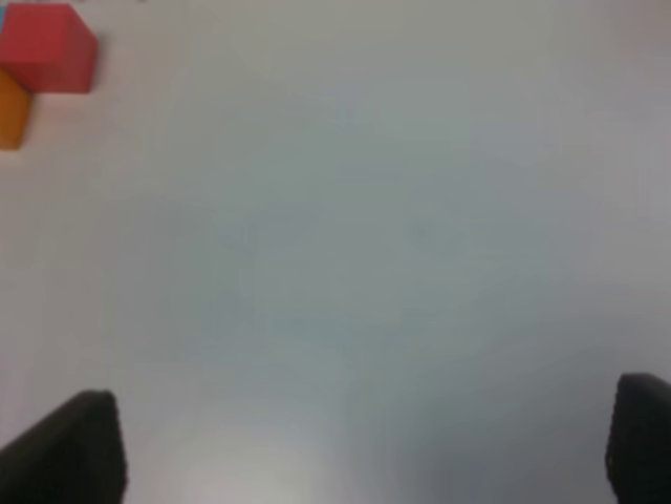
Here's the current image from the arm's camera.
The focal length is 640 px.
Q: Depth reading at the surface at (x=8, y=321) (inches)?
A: 13.5 inches
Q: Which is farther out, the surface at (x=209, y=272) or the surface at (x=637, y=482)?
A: the surface at (x=209, y=272)
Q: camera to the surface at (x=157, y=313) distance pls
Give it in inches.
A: 13.5 inches
